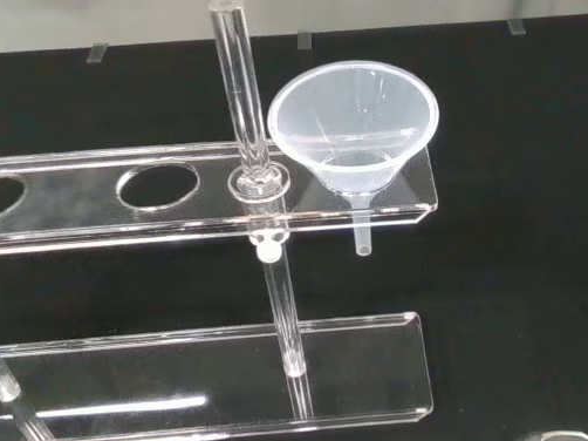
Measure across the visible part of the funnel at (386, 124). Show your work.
Real size: about 7.7 cm
Edge pixels: (316, 178), (430, 92)
Size in pixels = sqrt((430 - 316)^2 + (178 - 92)^2) = 143 px
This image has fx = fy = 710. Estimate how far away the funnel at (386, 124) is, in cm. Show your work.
Distance = focal length * real size / size in pixels = 710 * 7.7 / 143 = 38.2 cm
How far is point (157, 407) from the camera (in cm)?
52.3
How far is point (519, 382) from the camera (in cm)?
53.0
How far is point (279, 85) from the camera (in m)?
0.834
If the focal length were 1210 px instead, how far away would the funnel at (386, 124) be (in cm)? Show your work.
Distance = focal length * real size / size in pixels = 1210 * 7.7 / 143 = 65.2 cm
